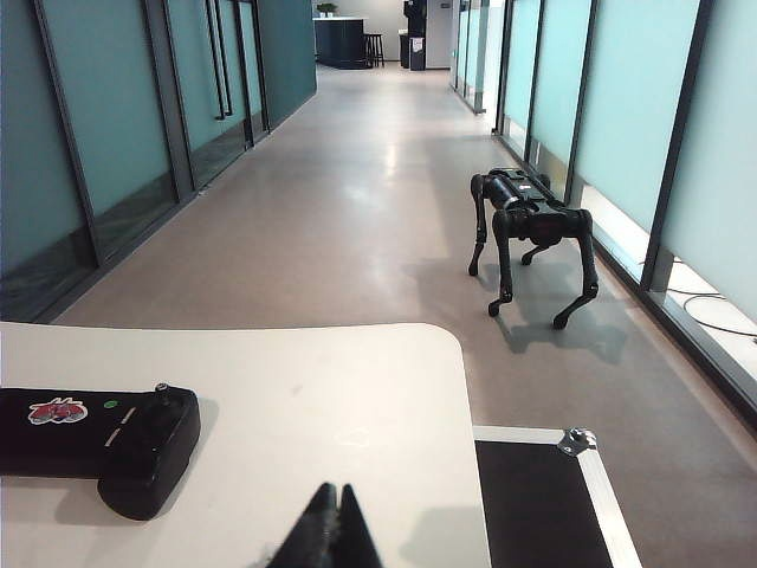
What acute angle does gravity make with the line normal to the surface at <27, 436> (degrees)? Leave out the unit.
1
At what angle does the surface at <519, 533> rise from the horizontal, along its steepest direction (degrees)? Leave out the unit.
4
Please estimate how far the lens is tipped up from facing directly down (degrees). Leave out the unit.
63
